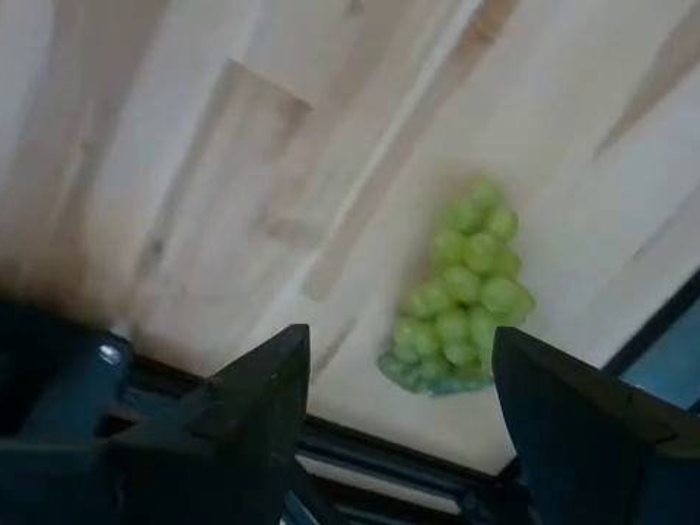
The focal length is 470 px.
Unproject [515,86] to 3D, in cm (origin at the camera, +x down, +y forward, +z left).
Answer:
(-9.0, 23.9, -8.5)

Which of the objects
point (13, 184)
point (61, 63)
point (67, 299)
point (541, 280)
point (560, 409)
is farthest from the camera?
point (541, 280)

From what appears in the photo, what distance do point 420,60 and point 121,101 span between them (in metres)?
0.14

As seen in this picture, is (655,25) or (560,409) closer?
(560,409)

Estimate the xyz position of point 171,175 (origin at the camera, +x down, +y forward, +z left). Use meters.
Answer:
(-0.044, 0.243, 0.091)

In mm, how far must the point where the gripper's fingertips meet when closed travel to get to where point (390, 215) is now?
164

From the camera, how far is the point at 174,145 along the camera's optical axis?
0.24 m

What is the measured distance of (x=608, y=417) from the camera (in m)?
0.06

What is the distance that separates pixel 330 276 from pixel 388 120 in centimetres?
9.6

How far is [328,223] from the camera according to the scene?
265mm

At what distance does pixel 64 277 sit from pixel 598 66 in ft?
1.00

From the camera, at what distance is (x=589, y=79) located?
240mm

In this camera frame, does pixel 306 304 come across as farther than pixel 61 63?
Yes

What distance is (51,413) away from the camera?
0.863 ft

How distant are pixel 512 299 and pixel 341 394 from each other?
0.468 ft

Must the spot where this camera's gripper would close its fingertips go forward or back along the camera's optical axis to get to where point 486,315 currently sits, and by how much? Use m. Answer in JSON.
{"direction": "forward", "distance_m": 0.138}

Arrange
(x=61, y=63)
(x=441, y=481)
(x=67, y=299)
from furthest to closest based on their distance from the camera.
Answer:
(x=441, y=481) → (x=67, y=299) → (x=61, y=63)

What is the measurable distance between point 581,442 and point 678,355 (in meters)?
0.35

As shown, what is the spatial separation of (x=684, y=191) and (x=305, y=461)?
0.30m

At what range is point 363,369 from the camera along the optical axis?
1.045 ft

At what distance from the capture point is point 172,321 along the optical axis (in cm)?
28.4

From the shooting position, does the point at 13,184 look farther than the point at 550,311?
No

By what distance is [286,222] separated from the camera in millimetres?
262

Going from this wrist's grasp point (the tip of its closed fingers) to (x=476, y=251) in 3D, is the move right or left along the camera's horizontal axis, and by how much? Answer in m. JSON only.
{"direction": "right", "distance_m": 0.053}

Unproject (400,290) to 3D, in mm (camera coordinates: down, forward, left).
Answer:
(18, 292, -31)

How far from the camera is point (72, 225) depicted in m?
0.25

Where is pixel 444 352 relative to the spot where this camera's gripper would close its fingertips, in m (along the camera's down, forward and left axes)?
(0.029, 0.149, -0.038)
